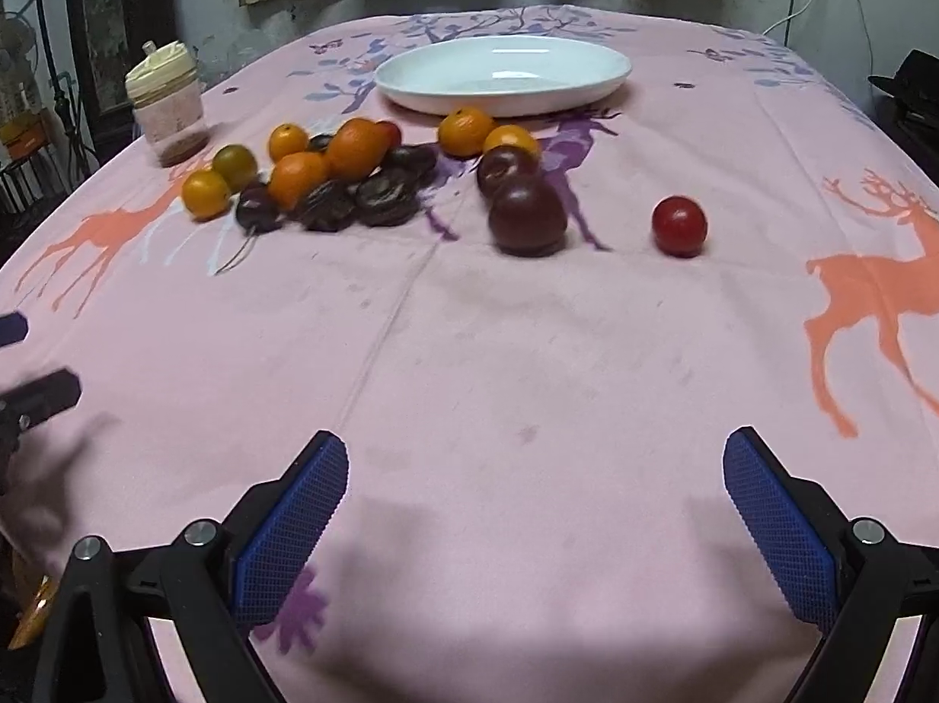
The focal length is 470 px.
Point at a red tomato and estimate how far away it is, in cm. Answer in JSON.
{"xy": [680, 225], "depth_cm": 23.0}
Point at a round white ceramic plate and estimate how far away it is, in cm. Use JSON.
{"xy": [503, 74], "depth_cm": 46.9}
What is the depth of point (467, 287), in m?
0.221
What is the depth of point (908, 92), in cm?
84.0
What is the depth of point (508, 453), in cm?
15.5
